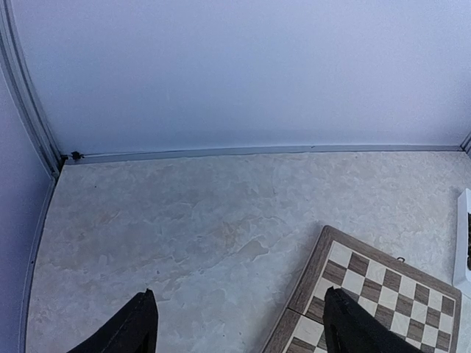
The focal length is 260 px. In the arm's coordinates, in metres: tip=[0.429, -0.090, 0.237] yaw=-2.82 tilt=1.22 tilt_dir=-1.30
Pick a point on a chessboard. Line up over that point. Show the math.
Chessboard: pixel (417, 307)
Where the gripper would land: below the picture
Offset right in the picture ≈ 0.282 m
Offset up in the picture ≈ 0.024 m
Picture right, in the arm's axes = (cos(yaw), sin(yaw)) = (cos(-2.82), sin(-2.82)) = (-0.949, -0.316)
Picture up, in the arm's axes = (-sin(yaw), cos(yaw)) = (0.316, -0.949)
Move = offset right * picture right + offset up * picture up = 0.282 * (-0.949, -0.316) + 0.024 * (0.316, -0.949) = (-0.260, -0.112) m
Target = tip + move = (0.429, -0.090) + (-0.260, -0.112) = (0.169, -0.202) m
Distance to move = sqrt((-0.260)^2 + (-0.112)^2) = 0.283 m
Lined up before moving (within 0.02 m)? 0.283 >= 0.02, so no
